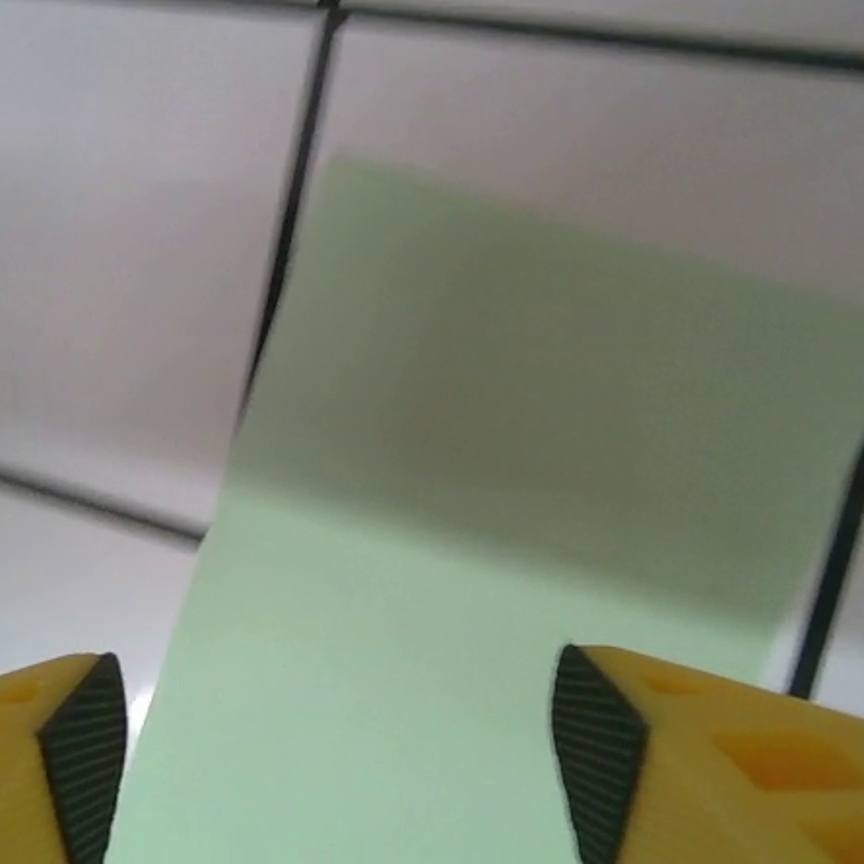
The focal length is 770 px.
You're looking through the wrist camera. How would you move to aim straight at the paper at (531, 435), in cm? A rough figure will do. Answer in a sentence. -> Move the gripper 3 centimeters right and 1 centimeter up.
